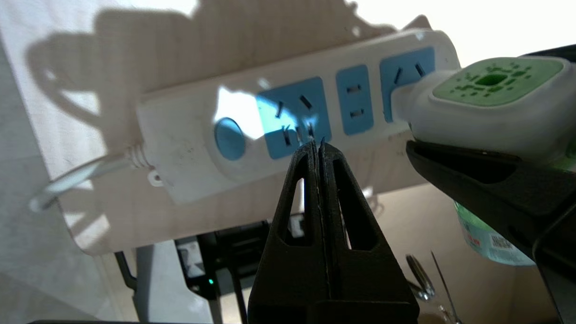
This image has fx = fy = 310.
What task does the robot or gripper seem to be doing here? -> It seems to be working at a power strip, perhaps plugging something in or pressing its switch.
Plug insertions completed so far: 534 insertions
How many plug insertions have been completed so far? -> 534 insertions
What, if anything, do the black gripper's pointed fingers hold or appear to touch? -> Nothing clearly held; the tips are over the white and blue strip
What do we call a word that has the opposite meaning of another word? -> A word with the opposite meaning is called an antonym.
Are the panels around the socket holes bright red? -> No, they are blue
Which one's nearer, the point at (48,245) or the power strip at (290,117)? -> It's the power strip at (290,117).
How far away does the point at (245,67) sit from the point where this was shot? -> Maybe 16.4 cm.
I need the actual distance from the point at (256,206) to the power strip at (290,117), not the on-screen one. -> About 6.0 cm, straight-line.
